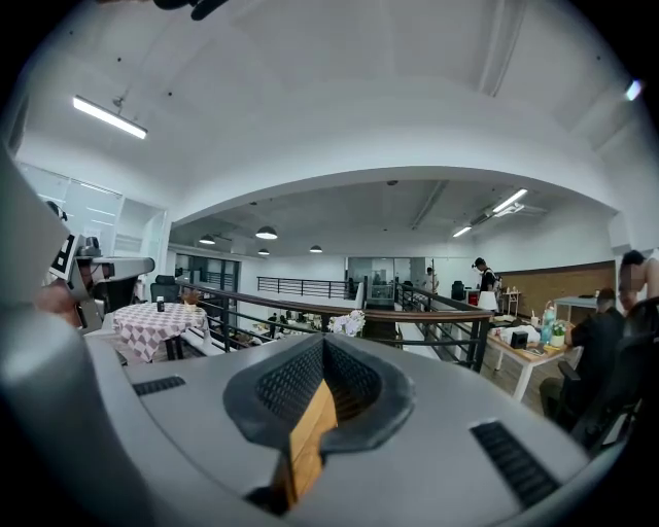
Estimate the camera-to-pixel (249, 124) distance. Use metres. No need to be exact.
1.8
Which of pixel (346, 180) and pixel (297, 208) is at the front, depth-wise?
pixel (346, 180)
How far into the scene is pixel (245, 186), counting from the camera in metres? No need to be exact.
1.7
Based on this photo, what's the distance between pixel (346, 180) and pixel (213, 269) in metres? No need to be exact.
7.2
